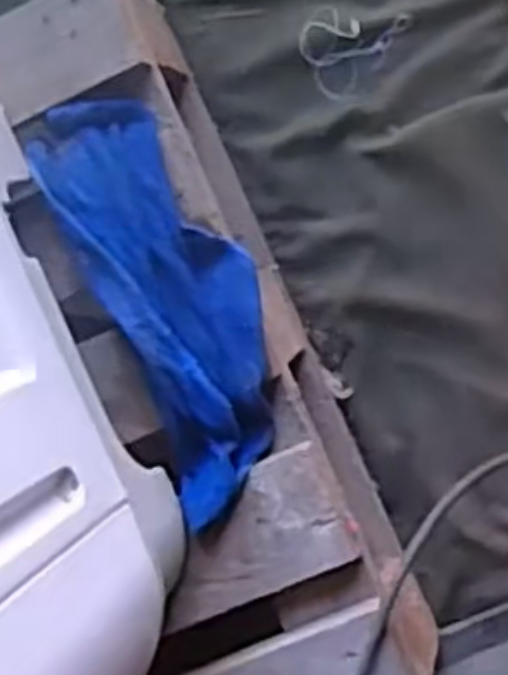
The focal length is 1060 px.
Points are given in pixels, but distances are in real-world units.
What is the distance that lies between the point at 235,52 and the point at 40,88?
0.18 metres

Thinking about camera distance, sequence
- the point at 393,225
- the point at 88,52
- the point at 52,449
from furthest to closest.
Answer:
the point at 393,225, the point at 88,52, the point at 52,449

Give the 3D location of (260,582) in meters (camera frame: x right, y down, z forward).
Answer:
(0.005, 0.165, 0.754)

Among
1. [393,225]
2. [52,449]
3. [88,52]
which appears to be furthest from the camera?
[393,225]

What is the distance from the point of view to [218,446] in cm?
73.3

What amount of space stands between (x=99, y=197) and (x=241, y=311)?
125 millimetres

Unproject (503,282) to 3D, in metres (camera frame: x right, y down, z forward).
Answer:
(0.195, -0.043, 0.822)

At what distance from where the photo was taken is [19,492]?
568mm

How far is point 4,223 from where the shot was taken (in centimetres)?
62.7

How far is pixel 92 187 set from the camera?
28.85 inches

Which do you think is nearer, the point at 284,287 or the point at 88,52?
the point at 88,52

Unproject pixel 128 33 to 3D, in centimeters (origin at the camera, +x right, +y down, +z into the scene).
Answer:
(-9.0, -21.6, 74.2)

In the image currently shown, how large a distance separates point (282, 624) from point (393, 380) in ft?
0.66

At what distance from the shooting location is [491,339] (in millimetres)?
831

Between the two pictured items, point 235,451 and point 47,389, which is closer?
point 47,389

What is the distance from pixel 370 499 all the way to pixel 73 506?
1.119ft

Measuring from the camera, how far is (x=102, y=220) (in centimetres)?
73.0

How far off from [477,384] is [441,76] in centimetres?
24.3

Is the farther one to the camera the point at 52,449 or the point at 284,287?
the point at 284,287

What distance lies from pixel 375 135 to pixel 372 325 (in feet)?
0.49

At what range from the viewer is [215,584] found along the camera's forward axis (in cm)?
76.8

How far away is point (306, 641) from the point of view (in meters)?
0.77

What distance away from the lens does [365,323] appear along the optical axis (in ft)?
2.79
